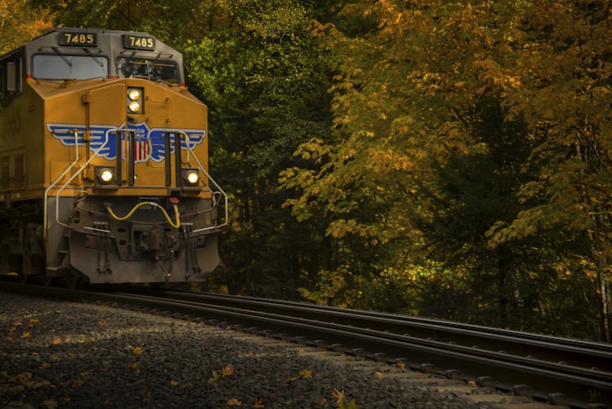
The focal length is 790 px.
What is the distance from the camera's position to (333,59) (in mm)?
18345

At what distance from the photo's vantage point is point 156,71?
14133mm

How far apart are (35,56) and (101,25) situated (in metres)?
10.1

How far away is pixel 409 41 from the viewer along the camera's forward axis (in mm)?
16198

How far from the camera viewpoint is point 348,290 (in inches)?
746

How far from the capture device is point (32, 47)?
12956 mm

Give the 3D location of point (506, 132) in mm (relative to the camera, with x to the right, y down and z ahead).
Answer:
(3469, -1241, 13979)

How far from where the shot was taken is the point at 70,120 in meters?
12.8

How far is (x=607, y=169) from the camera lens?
46.0 feet

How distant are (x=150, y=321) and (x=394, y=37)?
9.17m

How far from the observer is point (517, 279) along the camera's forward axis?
1414cm

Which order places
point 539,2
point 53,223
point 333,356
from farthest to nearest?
1. point 539,2
2. point 53,223
3. point 333,356

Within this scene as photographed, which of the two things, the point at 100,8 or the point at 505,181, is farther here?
the point at 100,8

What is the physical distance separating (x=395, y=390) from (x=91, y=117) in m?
8.54

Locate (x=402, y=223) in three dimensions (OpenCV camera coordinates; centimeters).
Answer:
(213, 41, 1778)

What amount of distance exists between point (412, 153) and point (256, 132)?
269 inches

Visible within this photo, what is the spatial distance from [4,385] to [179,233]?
7.30m

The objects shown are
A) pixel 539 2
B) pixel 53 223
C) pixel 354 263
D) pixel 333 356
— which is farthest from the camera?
pixel 354 263

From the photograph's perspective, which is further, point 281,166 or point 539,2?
point 281,166

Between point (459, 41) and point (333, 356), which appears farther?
point (459, 41)

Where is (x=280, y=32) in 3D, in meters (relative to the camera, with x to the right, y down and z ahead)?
(-0.64, -4.38, 20.15)

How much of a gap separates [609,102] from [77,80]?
932cm

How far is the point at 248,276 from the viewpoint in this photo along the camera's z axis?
20.8m
